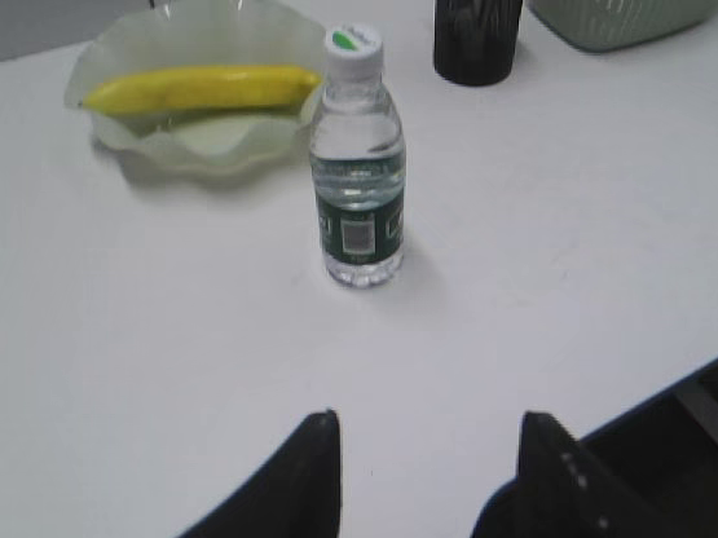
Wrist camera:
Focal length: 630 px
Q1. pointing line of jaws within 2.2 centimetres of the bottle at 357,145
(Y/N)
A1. N.

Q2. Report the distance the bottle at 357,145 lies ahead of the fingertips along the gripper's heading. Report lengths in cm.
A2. 26.5 centimetres.

